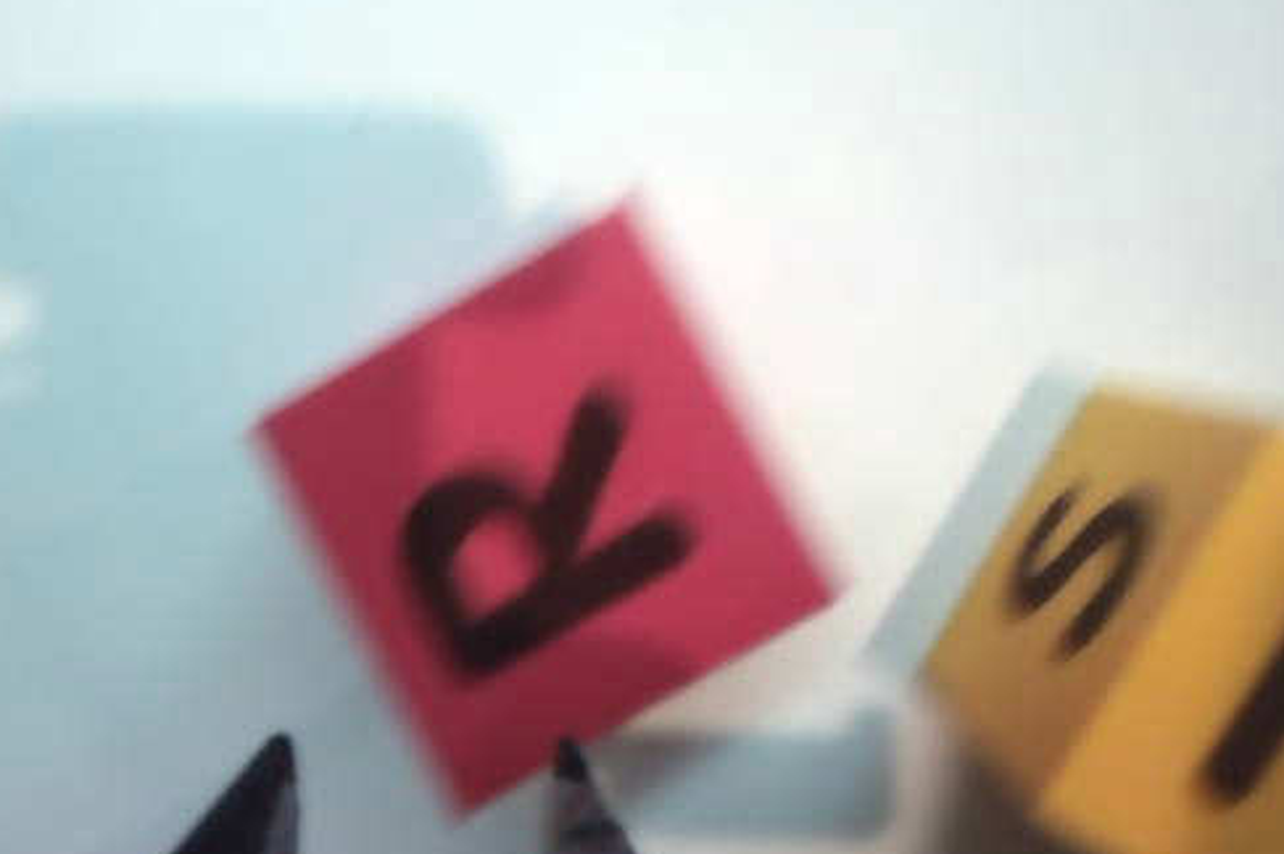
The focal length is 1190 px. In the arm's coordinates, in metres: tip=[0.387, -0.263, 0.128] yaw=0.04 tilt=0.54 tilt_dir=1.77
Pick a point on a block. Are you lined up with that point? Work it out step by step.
Block: at (1145, 657)
Spot straight below the gripper: (491, 652)
Gap right in the image: about 0.072 m
Gap up in the image: about 0.001 m
Image right, in the arm's axes = (cos(yaw), sin(yaw)) = (cos(0.04), sin(0.04)) = (0.999, 0.040)
Image up, in the arm's axes = (-sin(yaw), cos(yaw)) = (-0.040, 0.999)
Move = gap right * image right + gap up * image up = 0.072 * (0.999, 0.040) + 0.001 * (-0.040, 0.999) = (0.072, 0.004) m
Goal = tip + move = (0.387, -0.263) + (0.072, 0.004) = (0.459, -0.259) m
Distance to move = sqrt(0.072^2 + 0.004^2) = 0.072 m
Lined up (within 0.02 m)? 0.072 >= 0.02, so no
